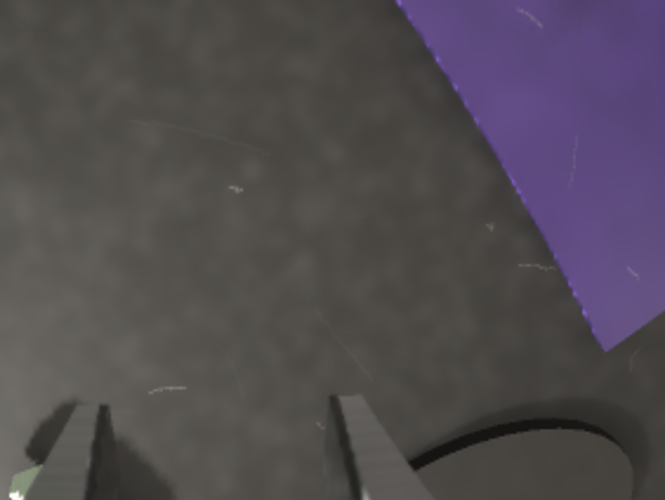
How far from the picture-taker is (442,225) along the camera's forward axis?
0.450 feet

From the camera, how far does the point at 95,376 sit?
142 millimetres

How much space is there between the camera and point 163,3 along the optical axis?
0.348ft

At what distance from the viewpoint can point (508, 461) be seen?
0.566ft
